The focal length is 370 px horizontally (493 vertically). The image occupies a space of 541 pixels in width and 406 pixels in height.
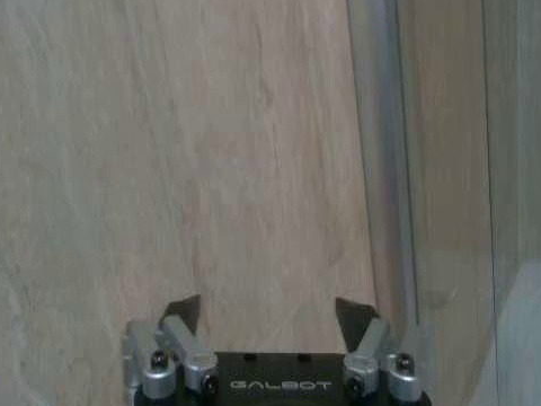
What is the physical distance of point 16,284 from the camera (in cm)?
19.1

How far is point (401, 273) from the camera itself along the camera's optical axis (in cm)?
43.7

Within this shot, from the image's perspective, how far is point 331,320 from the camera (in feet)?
1.339

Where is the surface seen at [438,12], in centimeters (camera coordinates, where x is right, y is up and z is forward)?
(16.5, 14.0, 36.3)

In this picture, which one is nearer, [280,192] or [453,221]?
[280,192]

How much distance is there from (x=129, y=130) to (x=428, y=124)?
0.309 m

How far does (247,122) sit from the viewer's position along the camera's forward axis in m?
0.302

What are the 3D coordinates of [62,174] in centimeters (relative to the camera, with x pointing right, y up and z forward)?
(-11.9, 1.2, 20.3)

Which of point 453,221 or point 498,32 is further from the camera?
point 453,221

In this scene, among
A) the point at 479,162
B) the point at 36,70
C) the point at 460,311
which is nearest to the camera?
the point at 36,70

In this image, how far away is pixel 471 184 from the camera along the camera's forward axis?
38.7 centimetres

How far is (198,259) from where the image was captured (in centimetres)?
27.7

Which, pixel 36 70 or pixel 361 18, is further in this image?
pixel 361 18

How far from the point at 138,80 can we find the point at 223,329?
6.30 inches

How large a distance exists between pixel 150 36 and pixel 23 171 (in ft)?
0.327

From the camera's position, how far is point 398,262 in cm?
43.4

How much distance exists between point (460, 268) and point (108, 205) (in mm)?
371

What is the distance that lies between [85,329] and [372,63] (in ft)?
1.071

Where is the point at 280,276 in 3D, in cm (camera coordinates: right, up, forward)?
(0.8, -5.1, 34.5)

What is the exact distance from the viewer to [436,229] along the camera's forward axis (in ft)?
1.382

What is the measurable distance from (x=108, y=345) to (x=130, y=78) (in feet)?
0.424

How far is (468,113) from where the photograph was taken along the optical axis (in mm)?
371

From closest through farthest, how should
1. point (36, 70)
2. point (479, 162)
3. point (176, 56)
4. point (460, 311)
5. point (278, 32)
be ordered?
point (36, 70) → point (176, 56) → point (278, 32) → point (479, 162) → point (460, 311)
